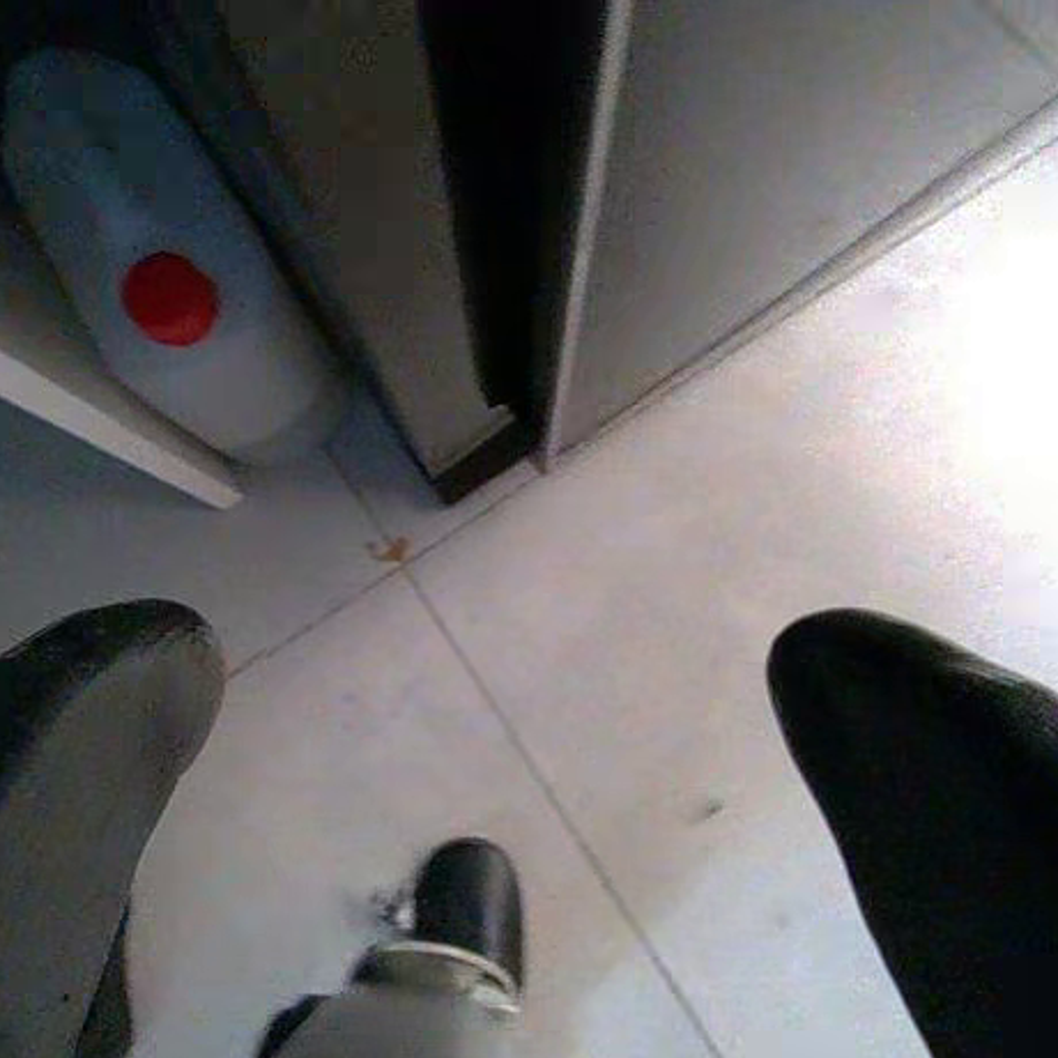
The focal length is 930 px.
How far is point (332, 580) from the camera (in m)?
0.666
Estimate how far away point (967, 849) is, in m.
0.072
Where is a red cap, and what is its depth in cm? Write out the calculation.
Location: (171, 297)
Opposite edges: (135, 264), (205, 334)
Size in the image = √((205 − 135)² + (334 − 264)²) = 99 px
True size ≈ 4.6 cm
Depth = focal length × true size ÷ size in the image = 930 × 4.6 ÷ 99 = 43.2 cm
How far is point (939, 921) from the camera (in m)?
0.076
